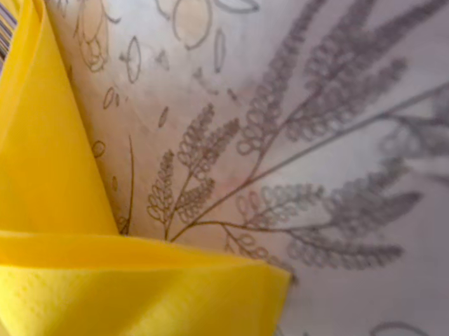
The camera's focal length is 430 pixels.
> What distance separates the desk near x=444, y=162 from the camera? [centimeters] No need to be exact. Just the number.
6
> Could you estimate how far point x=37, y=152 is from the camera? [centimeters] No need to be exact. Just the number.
10
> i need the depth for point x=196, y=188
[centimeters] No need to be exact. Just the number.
9
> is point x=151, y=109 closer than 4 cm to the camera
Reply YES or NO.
NO.
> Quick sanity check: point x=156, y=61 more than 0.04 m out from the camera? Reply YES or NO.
YES.
